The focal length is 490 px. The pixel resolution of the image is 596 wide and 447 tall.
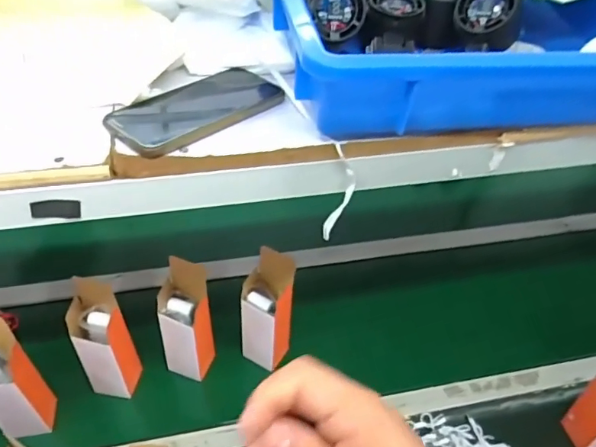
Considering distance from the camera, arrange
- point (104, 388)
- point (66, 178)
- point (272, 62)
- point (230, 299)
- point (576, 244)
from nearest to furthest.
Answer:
point (66, 178), point (272, 62), point (104, 388), point (230, 299), point (576, 244)

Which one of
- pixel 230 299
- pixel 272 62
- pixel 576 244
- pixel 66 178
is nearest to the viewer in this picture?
pixel 66 178

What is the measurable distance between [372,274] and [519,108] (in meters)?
1.283

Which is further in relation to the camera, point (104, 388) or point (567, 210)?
point (567, 210)

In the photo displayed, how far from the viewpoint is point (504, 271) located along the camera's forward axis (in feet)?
4.550

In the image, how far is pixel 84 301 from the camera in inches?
27.78

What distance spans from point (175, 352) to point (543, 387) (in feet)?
2.066

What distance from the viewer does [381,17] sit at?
47.3 cm

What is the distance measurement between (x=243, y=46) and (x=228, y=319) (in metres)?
0.514

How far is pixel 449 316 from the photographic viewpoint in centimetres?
156.1

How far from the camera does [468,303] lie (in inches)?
59.28

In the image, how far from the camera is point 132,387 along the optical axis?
795mm

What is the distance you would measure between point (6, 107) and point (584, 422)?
0.875 metres

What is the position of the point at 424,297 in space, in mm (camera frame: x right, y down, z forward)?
(409, 238, 1599)

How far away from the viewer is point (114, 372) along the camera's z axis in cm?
76.2

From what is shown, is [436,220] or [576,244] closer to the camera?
[576,244]

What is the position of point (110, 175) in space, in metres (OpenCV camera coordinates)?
(-0.153, -0.039, 0.392)

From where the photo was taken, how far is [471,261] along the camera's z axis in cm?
145.4

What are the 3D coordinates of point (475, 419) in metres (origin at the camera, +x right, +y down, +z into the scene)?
(0.291, 0.322, 0.816)

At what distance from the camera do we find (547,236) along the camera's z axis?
1244 mm

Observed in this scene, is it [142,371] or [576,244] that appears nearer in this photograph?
[142,371]

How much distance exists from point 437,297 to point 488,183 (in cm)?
41.6

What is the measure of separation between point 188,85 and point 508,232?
1.098 meters
